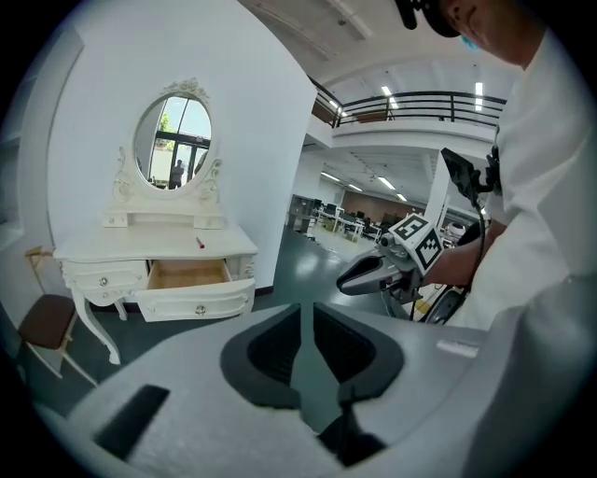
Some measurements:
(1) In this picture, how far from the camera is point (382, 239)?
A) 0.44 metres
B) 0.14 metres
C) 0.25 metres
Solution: C) 0.25 metres
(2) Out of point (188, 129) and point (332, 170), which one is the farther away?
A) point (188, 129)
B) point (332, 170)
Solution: B) point (332, 170)
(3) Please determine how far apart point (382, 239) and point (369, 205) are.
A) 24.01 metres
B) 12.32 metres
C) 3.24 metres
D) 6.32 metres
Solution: D) 6.32 metres
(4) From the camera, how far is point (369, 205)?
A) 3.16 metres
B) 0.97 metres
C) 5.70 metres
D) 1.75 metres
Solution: C) 5.70 metres
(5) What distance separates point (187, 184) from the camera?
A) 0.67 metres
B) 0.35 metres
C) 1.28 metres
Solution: A) 0.67 metres
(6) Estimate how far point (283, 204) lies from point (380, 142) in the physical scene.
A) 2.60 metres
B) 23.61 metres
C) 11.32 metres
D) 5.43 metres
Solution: A) 2.60 metres
